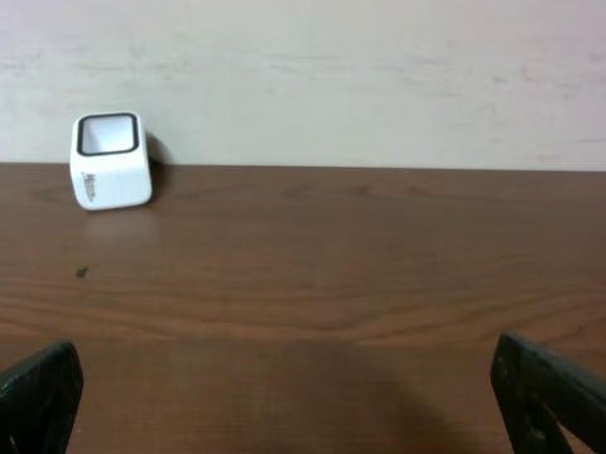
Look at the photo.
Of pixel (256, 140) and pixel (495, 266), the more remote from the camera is pixel (256, 140).
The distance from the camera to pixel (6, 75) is 0.531 metres.
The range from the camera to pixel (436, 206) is 0.526 metres.
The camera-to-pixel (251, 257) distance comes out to 0.414 metres.
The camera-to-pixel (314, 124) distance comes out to 0.582 metres.
